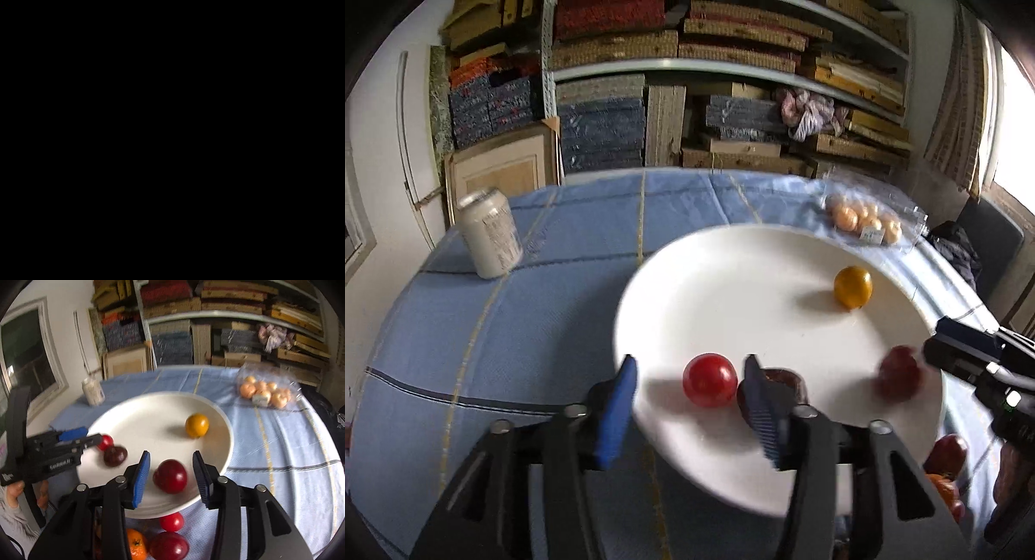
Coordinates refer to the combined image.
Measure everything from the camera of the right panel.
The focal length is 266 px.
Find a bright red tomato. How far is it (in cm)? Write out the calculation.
Position in the image: (709, 380)
Edge pixels: (681, 380), (737, 380)
Size in the image = 737 − 681 = 56 px
True size ≈ 2.9 cm
Distance = focal length × true size / size in the image = 266 × 2.9 / 56 = 13.8 cm
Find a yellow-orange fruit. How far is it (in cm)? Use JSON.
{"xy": [852, 286], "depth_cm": 20.0}
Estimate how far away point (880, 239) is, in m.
0.319
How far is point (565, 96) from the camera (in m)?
0.819
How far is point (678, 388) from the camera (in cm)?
15.5
